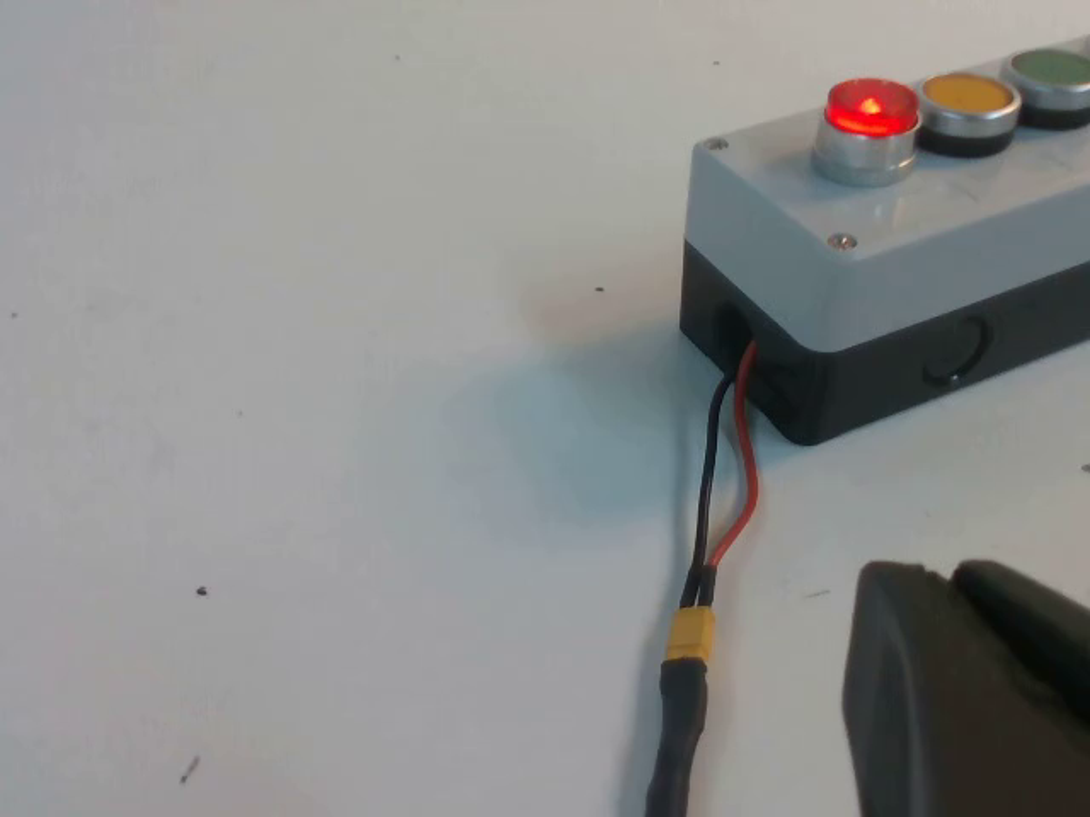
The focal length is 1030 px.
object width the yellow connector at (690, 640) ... 1.0 cm
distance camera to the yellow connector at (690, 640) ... 24.7 cm
